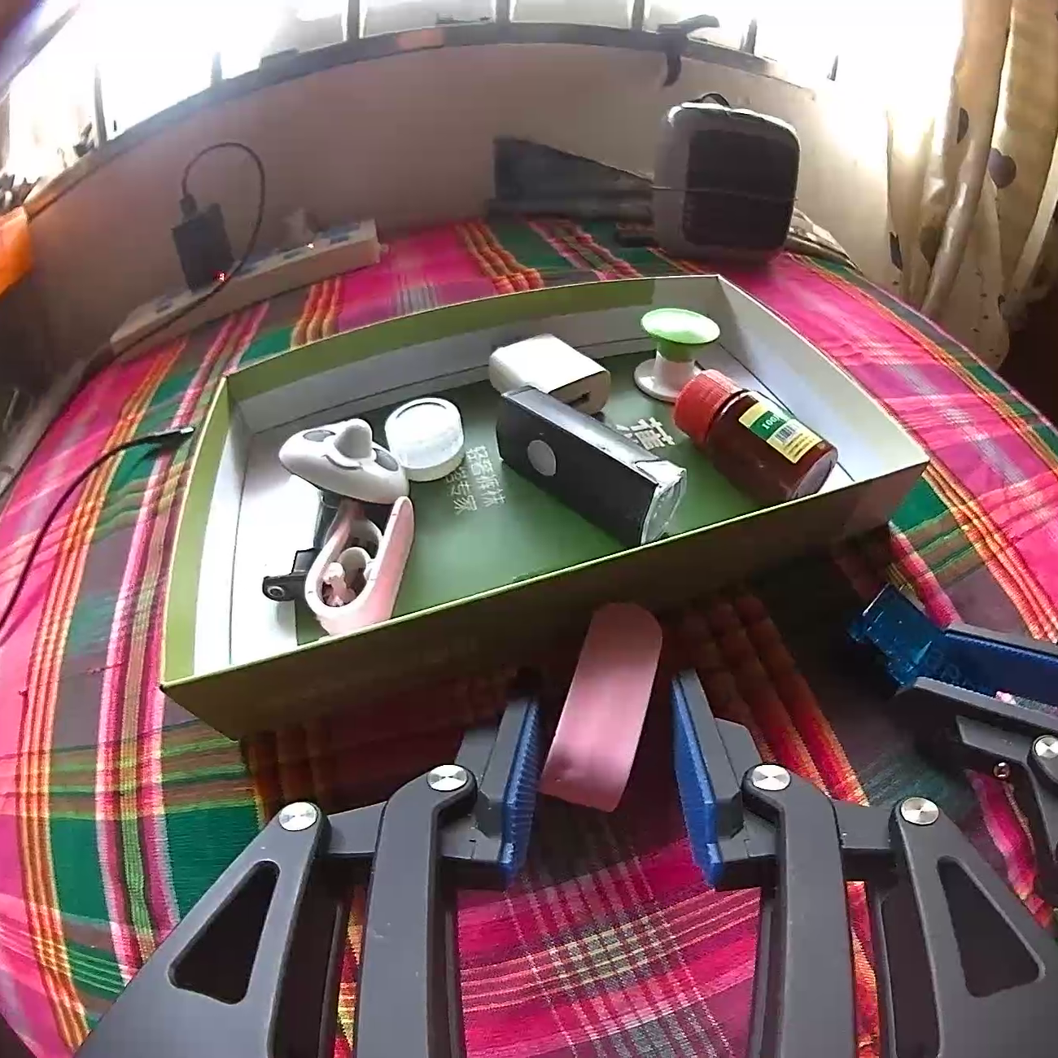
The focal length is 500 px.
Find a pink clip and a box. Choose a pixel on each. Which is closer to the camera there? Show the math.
Pink clip: pixel (592, 751), depth ~ 9.6 cm
Box: pixel (465, 574), depth ~ 14.7 cm
Comparison: 9.6 < 14.7
Closer to the camera: pink clip
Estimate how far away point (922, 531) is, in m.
0.17
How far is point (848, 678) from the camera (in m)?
0.14
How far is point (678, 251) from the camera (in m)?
0.34
